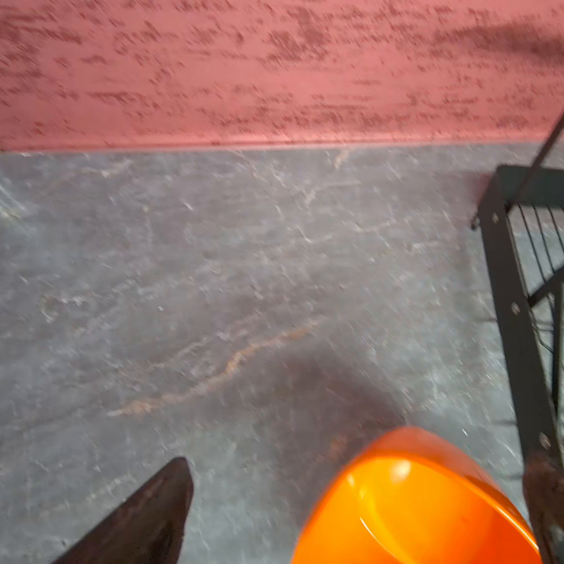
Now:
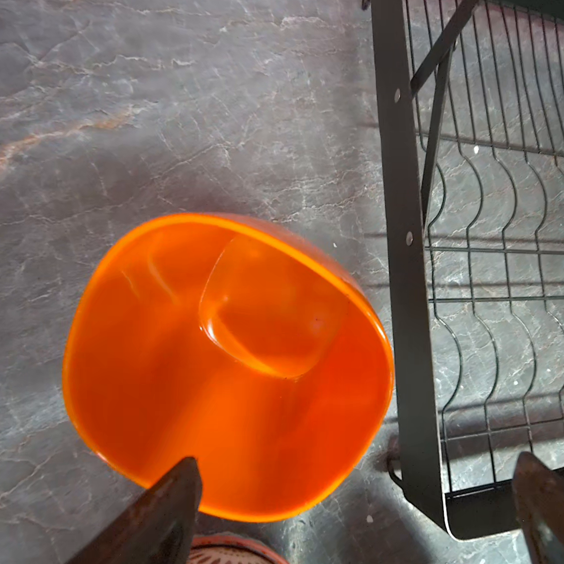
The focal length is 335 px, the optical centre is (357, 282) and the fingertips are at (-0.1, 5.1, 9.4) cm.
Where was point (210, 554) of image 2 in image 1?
out of view
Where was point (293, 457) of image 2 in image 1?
out of view
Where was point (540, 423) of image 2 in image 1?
out of view
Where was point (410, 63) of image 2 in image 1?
[522, 280]
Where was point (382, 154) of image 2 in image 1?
[503, 346]
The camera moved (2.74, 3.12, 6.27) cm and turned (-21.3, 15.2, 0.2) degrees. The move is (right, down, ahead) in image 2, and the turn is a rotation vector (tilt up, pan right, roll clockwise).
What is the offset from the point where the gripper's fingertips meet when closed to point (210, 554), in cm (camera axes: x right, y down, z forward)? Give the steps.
Same point in image 1: out of view, so can't triangulate
Estimated depth: about 14.3 cm
Right of the camera: about -6.3 cm
Down from the camera: about 10.9 cm
From the fingertips = (right, down, depth) - fingertips = (-6.3, 10.9, 14.3) - (-0.1, 5.1, 9.4) = (-6.2, 5.8, 4.9) cm
Would closing now pinch that exact spot? no
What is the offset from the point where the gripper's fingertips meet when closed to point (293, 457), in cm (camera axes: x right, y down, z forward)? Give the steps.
Same point in image 1: out of view, so can't triangulate
Estimated depth: about 15.9 cm
Right of the camera: about -3.0 cm
Down from the camera: about 7.7 cm
From the fingertips = (right, down, depth) - fingertips = (-3.0, 7.7, 15.9) - (-0.1, 5.1, 9.4) = (-2.9, 2.6, 6.5) cm
Would closing now pinch that exact spot? no
